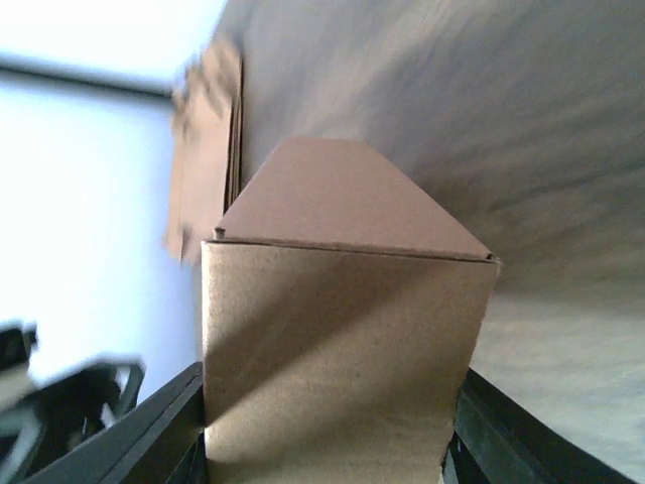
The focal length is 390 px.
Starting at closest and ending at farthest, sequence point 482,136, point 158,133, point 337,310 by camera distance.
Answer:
point 337,310 < point 482,136 < point 158,133

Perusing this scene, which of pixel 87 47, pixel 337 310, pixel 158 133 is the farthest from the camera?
pixel 158 133

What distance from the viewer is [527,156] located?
0.173m

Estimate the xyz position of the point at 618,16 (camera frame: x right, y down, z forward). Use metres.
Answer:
(0.109, -0.082, 0.143)

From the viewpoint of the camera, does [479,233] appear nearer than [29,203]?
Yes

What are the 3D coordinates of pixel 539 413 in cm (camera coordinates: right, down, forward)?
(9.5, 7.4, 16.9)

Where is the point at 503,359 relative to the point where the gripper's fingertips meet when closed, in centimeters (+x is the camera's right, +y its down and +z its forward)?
(8.5, 2.1, 8.9)

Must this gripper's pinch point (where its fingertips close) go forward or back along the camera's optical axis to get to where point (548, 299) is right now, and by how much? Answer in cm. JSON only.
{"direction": "forward", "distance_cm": 7.0}

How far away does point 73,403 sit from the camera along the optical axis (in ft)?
1.139

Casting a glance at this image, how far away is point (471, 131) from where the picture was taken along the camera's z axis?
0.199m

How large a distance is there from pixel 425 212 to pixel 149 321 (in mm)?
809

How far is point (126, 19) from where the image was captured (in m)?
0.626

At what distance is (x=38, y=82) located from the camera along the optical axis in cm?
74.0

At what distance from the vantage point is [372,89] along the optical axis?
27.2cm

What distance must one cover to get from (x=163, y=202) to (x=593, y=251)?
821 millimetres

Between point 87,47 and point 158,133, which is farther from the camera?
point 158,133

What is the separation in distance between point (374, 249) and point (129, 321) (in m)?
0.819

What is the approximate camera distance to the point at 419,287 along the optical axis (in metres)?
0.067

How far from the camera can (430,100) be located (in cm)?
22.4

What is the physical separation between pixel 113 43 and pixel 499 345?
0.776m

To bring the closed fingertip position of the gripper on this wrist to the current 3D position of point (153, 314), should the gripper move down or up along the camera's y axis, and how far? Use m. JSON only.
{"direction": "down", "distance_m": 0.112}

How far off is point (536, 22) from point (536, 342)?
0.139 metres

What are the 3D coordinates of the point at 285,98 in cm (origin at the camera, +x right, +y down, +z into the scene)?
(-3.5, -14.5, 39.7)

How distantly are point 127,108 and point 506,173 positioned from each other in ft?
2.799

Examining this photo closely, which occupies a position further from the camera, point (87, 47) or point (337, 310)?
point (87, 47)

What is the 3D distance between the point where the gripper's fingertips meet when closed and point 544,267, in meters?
0.121

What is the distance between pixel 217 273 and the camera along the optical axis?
6.6 cm
